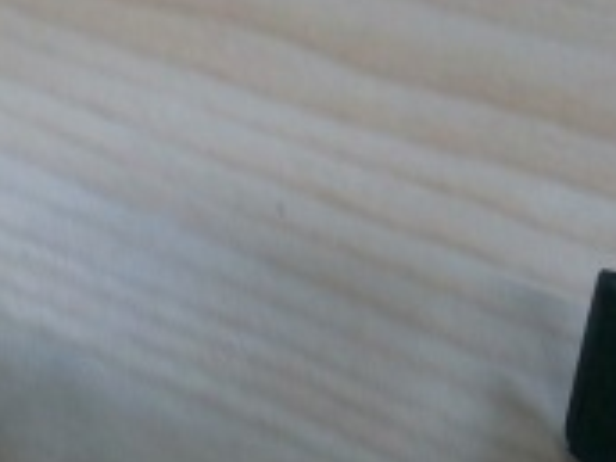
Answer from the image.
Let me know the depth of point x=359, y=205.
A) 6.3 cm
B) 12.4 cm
B
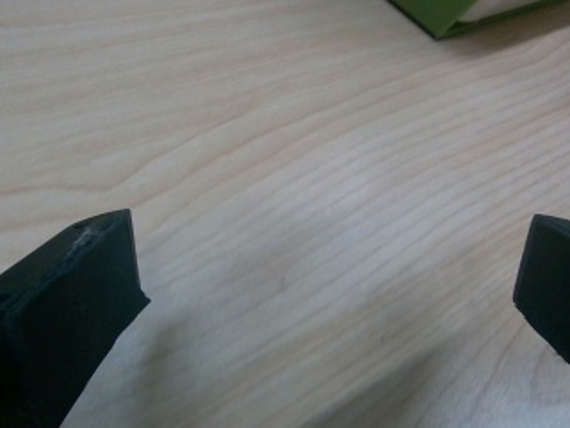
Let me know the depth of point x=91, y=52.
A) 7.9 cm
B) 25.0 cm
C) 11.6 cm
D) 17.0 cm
D
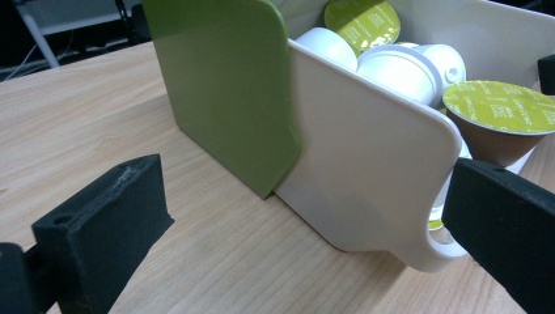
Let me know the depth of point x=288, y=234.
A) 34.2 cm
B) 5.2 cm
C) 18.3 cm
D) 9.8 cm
C
